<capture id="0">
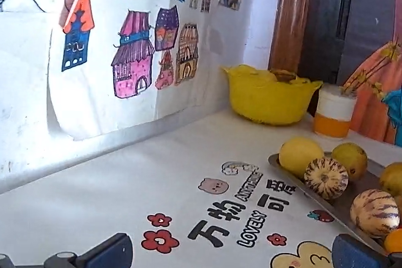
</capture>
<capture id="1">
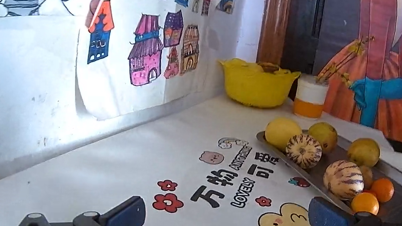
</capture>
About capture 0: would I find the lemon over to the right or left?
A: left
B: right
B

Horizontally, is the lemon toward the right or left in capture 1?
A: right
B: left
A

